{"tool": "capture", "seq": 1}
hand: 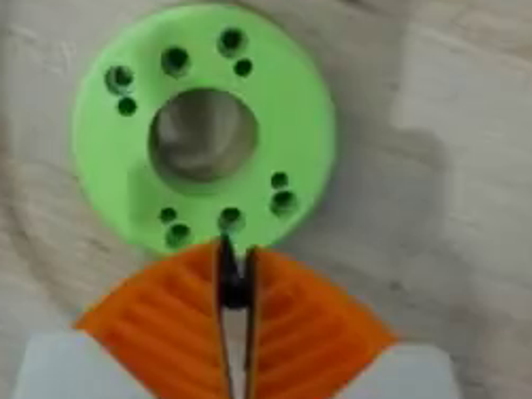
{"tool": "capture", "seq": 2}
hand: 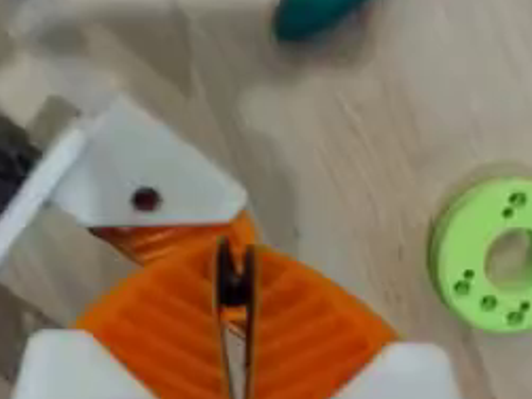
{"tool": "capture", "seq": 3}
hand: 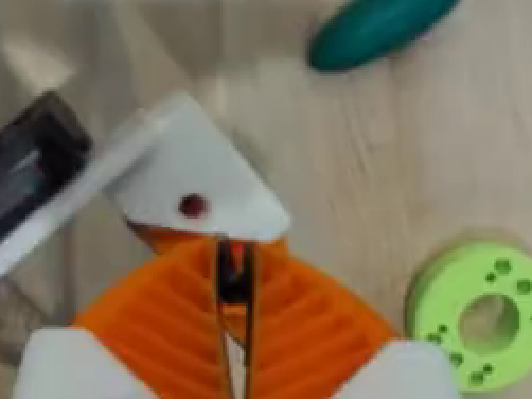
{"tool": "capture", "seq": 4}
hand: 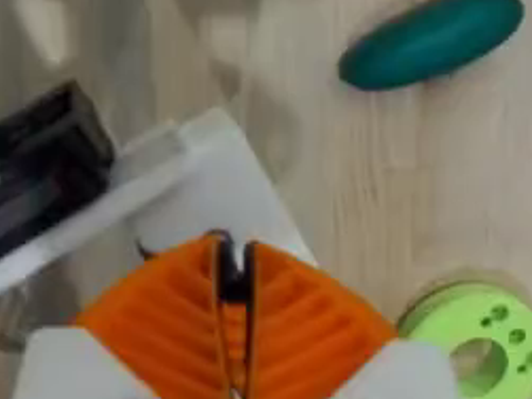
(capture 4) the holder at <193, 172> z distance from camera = 8.1 inches
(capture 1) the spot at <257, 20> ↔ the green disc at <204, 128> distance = 1.8 inches
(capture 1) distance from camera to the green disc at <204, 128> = 10.7 inches
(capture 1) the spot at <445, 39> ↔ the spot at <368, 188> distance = 2.3 inches
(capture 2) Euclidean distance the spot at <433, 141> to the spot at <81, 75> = 7.7 inches
